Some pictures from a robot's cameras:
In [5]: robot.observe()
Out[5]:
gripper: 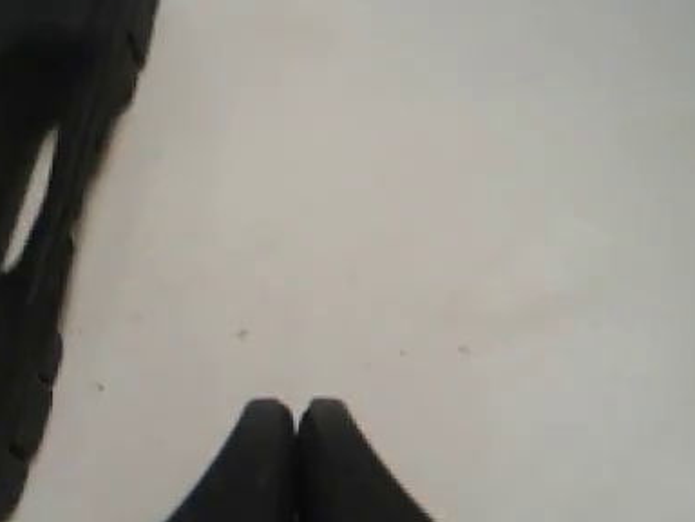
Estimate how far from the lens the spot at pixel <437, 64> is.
40.3 cm
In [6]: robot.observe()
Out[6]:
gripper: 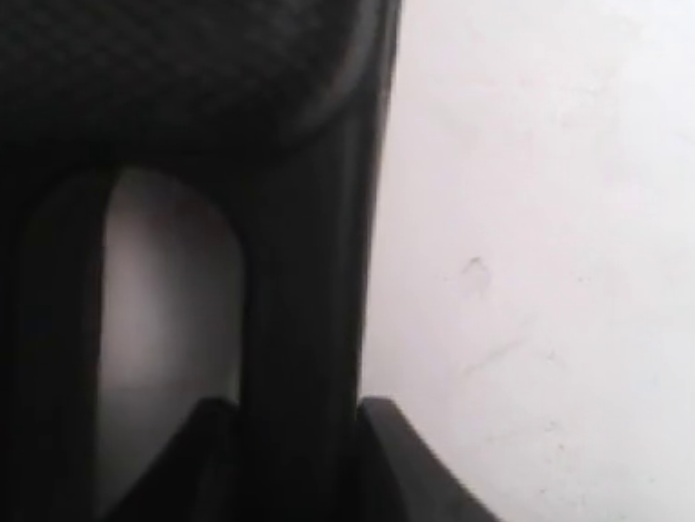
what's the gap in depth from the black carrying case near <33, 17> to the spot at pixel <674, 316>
6.2 cm
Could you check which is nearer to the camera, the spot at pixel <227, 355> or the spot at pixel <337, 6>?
the spot at pixel <337, 6>
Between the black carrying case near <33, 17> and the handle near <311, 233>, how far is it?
3.3 cm
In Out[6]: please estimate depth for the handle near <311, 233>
8.9 cm
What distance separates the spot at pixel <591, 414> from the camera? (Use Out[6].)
13.4 cm
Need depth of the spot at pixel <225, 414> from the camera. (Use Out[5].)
34.1 cm
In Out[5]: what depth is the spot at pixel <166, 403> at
34.5 cm
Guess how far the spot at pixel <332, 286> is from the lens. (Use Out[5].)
36.0 cm
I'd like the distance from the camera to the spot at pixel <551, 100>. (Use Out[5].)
38.9 cm
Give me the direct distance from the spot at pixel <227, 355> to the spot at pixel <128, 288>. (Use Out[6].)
1.8 cm
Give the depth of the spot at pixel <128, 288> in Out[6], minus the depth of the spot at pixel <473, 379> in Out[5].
-20.6 cm
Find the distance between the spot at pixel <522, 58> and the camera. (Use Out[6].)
12.4 cm
